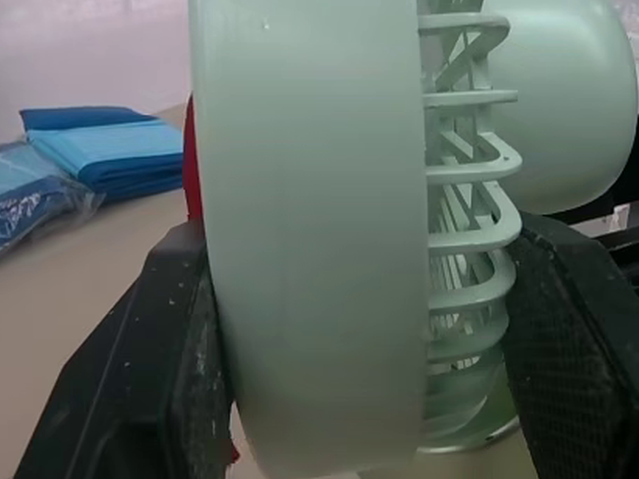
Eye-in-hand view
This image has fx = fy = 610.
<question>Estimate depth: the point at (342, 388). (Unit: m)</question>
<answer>about 0.08 metres</answer>
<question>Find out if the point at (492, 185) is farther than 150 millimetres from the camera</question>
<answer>no</answer>
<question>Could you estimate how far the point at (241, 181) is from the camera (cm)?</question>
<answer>about 7 centimetres</answer>
